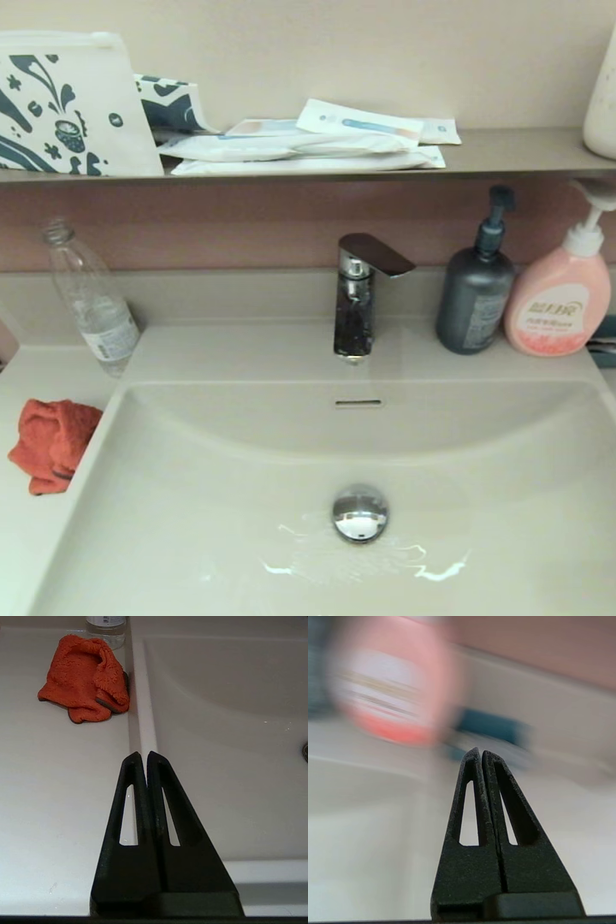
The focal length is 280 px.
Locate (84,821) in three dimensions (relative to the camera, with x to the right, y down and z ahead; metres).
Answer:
(-0.069, 0.051, 0.270)

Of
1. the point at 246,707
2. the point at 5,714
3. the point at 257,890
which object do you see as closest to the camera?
the point at 257,890

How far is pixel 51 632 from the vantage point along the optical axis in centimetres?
48.6

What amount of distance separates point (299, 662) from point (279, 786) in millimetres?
197

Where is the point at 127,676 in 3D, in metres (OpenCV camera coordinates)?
(-0.038, -0.134, 0.396)

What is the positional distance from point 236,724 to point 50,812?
1.081 feet

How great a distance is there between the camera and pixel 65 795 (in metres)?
0.28

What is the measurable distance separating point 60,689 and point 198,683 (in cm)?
21.9

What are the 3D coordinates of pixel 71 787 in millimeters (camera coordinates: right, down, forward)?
(-89, 19, 292)

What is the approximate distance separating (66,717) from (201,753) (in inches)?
7.71

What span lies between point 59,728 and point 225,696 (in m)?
0.28

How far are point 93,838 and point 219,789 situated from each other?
0.19 metres

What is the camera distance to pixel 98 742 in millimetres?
337

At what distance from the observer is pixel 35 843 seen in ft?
0.81

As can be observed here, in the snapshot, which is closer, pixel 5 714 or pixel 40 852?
pixel 40 852

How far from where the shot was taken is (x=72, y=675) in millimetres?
352

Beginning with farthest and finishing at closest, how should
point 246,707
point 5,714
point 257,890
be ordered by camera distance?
point 246,707 > point 5,714 > point 257,890

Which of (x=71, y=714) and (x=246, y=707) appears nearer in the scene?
(x=71, y=714)

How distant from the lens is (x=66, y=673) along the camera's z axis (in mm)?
352

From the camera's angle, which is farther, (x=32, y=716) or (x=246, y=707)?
(x=246, y=707)

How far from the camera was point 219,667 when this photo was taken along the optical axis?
0.45 m

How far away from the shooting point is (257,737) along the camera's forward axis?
0.46m

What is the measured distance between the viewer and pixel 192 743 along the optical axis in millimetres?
414
